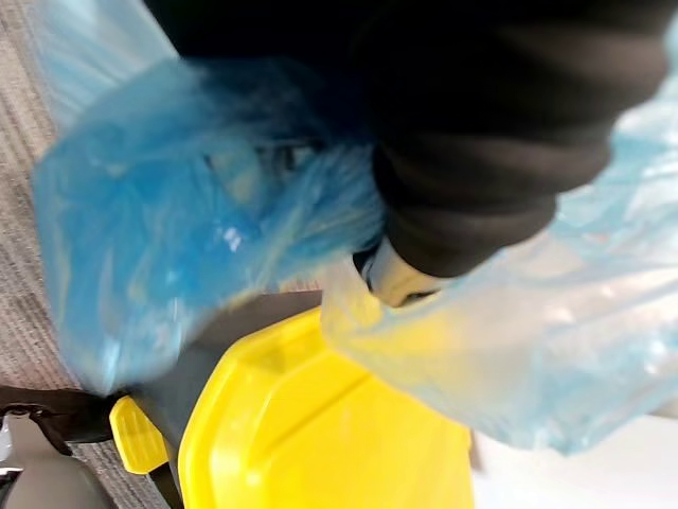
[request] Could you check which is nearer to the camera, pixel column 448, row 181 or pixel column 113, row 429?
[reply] pixel column 448, row 181
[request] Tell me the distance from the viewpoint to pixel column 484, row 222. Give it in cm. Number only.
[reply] 5.3
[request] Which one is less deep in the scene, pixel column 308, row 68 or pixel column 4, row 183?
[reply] pixel column 308, row 68
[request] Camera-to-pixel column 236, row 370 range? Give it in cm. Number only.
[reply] 19.1
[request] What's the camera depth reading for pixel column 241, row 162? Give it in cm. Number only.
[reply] 8.3
